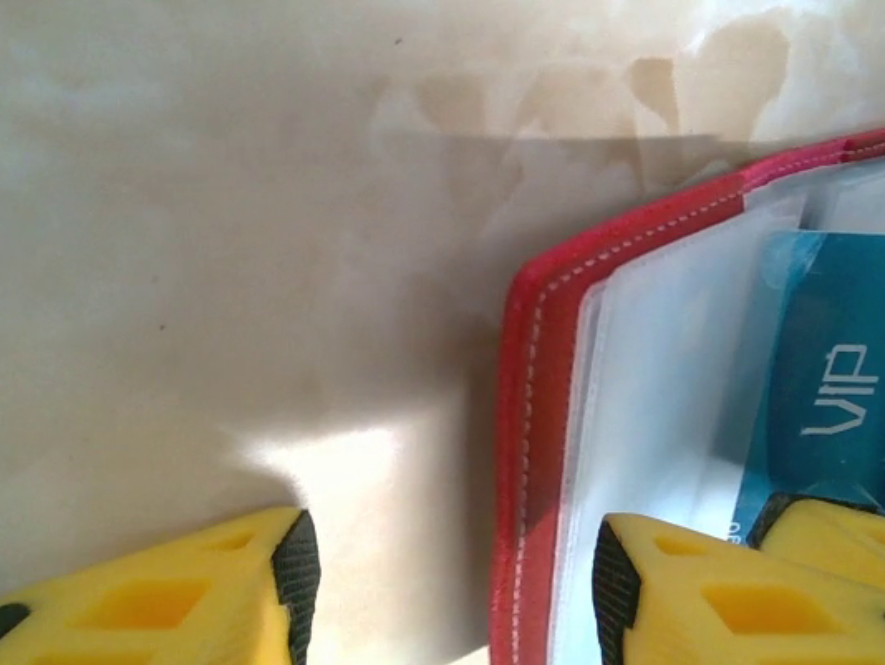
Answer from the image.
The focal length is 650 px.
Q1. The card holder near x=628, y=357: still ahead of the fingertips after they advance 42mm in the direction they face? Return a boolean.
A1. False

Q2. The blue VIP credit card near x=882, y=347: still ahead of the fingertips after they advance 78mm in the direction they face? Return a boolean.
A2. False

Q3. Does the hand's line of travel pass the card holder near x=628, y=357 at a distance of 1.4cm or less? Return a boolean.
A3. False

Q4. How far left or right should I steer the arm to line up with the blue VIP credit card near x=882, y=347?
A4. 0.078m to the right.

